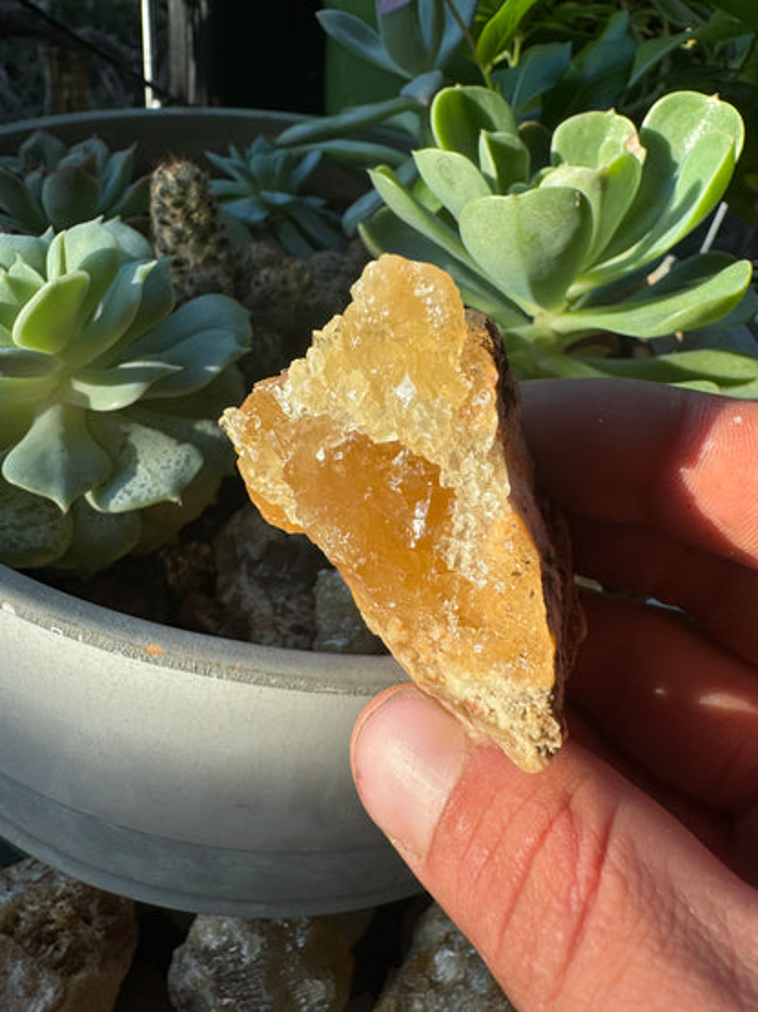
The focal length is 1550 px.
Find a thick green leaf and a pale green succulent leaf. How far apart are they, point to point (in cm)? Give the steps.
Thick green leaf: pixel (667, 303), depth: about 29.7 cm
Pale green succulent leaf: pixel (676, 177), depth: about 29.9 cm
Offset in the image plane: about 2.5 cm
Depth offset = 29.9 - 29.7 = 0.2 cm
Distance = sqrt(offset in the image plane^2 + depth offset^2) = sqrt(2.5^2 + 0.2^2) = 2.5 cm
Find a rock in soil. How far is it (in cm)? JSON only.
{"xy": [261, 965], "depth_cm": 31.0}
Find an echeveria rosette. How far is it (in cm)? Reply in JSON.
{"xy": [276, 196], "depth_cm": 35.2}
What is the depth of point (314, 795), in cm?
26.7
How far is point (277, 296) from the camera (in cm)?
31.5
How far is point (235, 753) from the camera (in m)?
0.260
